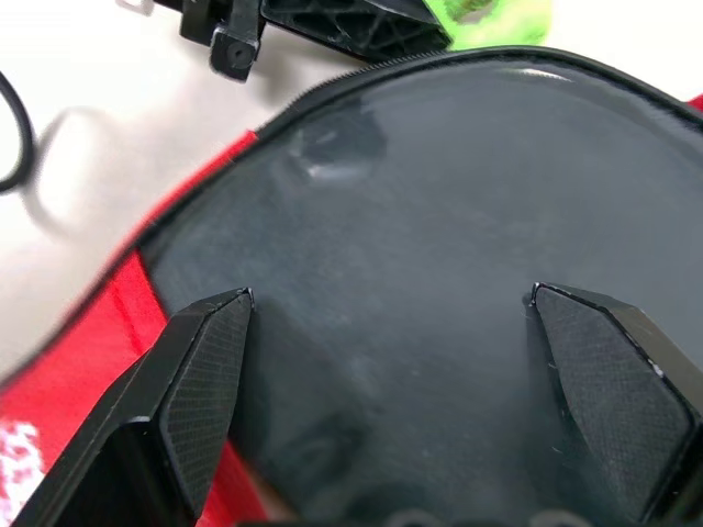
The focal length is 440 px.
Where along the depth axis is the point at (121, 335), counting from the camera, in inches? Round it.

Roughly 4 inches.

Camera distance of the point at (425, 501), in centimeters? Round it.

About 9 centimeters.

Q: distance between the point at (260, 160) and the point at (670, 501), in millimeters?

Roughly 112 millimeters in a straight line.

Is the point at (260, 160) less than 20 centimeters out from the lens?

yes

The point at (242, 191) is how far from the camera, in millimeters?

Maybe 118 millimeters.

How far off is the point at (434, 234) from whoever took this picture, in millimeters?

Looks like 115 millimeters.

